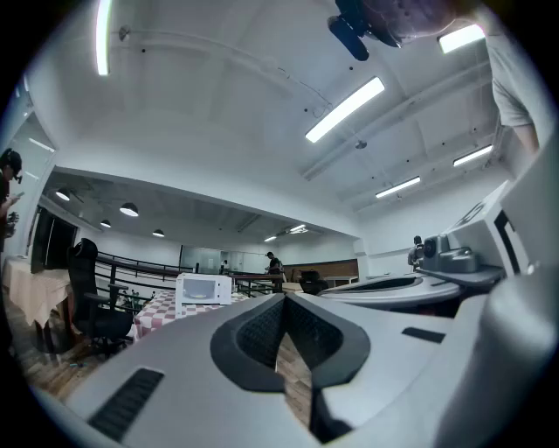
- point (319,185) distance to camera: 3.71 m
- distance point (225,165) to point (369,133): 2.90 m
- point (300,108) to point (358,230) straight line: 4.27 m
